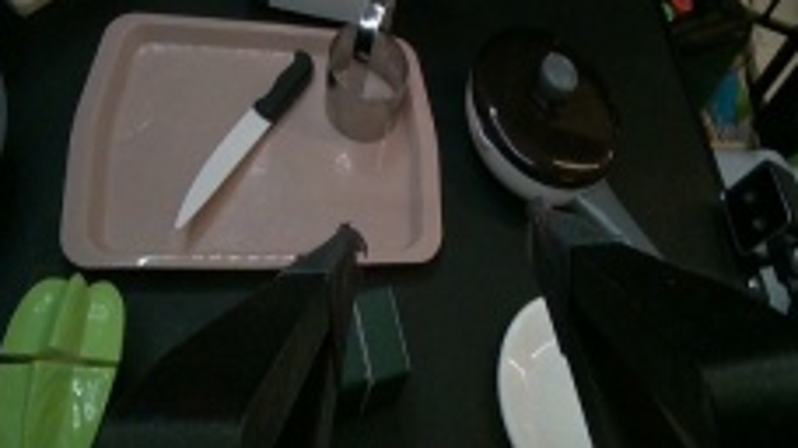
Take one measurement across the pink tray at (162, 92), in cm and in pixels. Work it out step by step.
Actual size ≈ 23.0 cm
Edge pixels: (72, 138), (435, 152)
Apparent size = √((435 - 72)² + (152 - 138)²) = 363 px
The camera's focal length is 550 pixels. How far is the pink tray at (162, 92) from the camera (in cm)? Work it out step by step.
Depth = focal length × actual size / apparent size = 550 × 23.0 / 363 = 34.8 cm
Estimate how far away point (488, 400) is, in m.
0.329
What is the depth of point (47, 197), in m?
0.322
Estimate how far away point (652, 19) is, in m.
0.555
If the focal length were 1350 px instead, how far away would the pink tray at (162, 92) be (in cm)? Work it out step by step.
Depth = focal length × actual size / apparent size = 1350 × 23.0 / 363 = 85.5 cm
